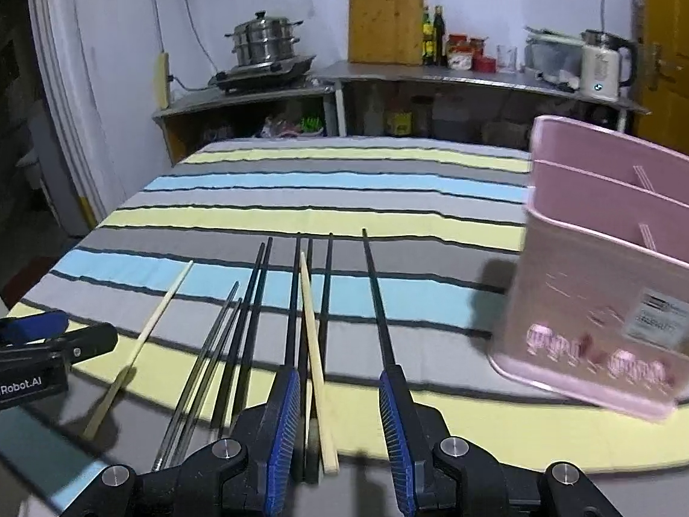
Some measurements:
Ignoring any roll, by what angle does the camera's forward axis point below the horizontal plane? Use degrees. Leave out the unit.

36

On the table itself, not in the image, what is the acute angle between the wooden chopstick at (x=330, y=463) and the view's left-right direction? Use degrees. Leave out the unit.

81

